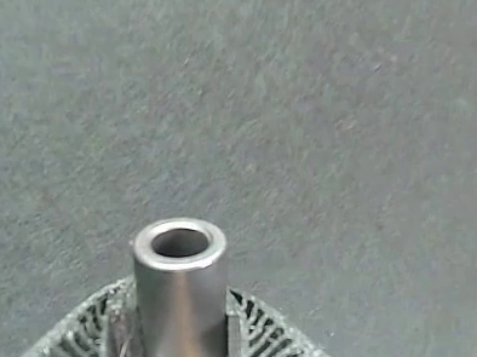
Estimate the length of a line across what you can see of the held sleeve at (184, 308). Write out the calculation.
Real span ≈ 1.8 cm
Endpoints: (138, 310), (226, 308)
Span in the image = sqrt((226 - 138)^2 + (310 - 308)^2) = 88 px
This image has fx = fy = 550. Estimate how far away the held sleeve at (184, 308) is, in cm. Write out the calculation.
Distance from the camera = focal length * real span / span in the image = 550 * 1.8 / 88 = 11.2 cm
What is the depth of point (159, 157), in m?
0.22
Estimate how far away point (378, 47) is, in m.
0.29
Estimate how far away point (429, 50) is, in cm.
30.9
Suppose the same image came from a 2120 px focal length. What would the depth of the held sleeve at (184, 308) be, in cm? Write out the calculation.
Distance from the camera = focal length * real span / span in the image = 2120 * 1.8 / 88 = 43.4 cm
